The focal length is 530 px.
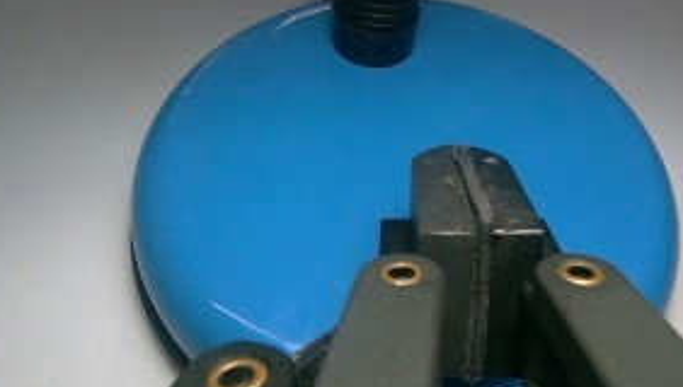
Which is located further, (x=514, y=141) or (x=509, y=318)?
(x=514, y=141)

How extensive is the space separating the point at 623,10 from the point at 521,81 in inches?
4.27

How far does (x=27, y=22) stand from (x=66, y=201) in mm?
86

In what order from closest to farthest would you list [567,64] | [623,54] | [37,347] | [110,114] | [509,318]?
[509,318] < [37,347] < [567,64] < [110,114] < [623,54]

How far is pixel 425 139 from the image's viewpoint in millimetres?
129

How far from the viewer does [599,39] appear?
0.198 meters

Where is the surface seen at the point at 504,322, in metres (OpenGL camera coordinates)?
(0.024, -0.019, -0.076)

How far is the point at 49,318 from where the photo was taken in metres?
0.127

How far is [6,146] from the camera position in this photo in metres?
0.159

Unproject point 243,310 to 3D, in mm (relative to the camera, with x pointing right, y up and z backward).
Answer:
(-19, -23, -105)

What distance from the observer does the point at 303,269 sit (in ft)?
0.359

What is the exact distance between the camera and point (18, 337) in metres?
0.124

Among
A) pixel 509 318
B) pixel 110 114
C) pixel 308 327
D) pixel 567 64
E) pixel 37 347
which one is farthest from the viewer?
pixel 110 114

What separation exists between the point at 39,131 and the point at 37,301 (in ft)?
0.186

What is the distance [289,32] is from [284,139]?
0.041 metres

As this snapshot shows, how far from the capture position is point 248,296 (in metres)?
0.107

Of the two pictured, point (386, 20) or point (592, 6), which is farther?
point (592, 6)

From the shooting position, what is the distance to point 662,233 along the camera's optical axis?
116 millimetres

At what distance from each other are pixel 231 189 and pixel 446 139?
5.3cm

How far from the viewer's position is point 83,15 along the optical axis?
0.648 ft

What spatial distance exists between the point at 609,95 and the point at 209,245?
113 millimetres

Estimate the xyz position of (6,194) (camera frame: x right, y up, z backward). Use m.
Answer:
(-0.088, 0.000, -0.148)

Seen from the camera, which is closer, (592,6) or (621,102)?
(621,102)
